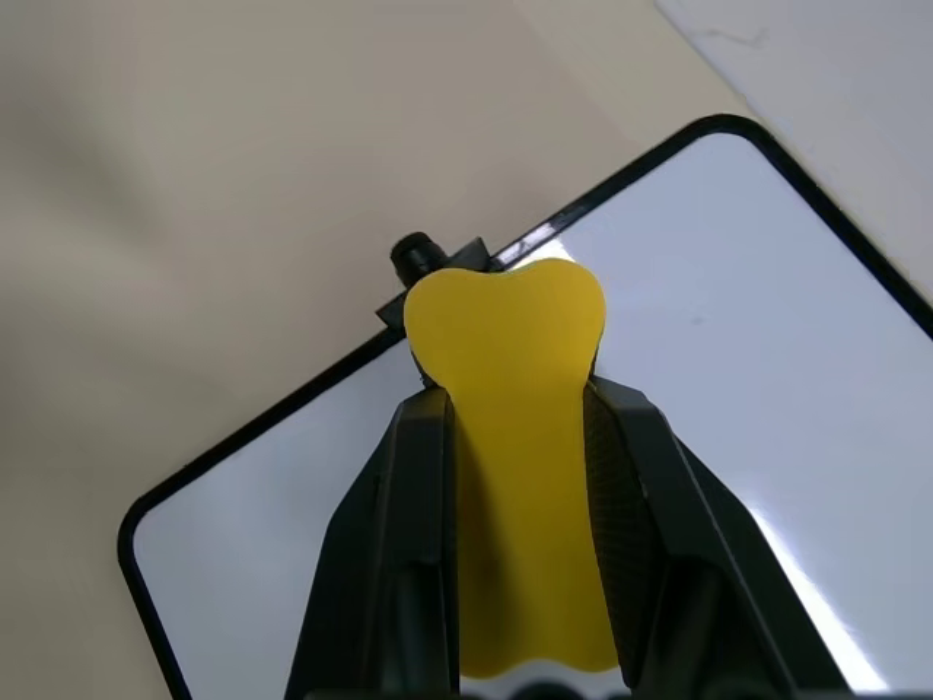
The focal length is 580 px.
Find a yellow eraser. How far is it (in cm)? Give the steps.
Position in the image: (510, 436)
Edges: (503, 273), (528, 661)
Size in pixels = √((528 − 503)² + (661 − 273)²) = 389 px
Actual size ≈ 6.3 cm
Depth = focal length × actual size / size in pixels = 580 × 6.3 / 389 = 9.4 cm
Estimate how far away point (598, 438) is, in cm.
8.6
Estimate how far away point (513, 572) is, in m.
0.092
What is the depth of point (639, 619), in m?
0.068
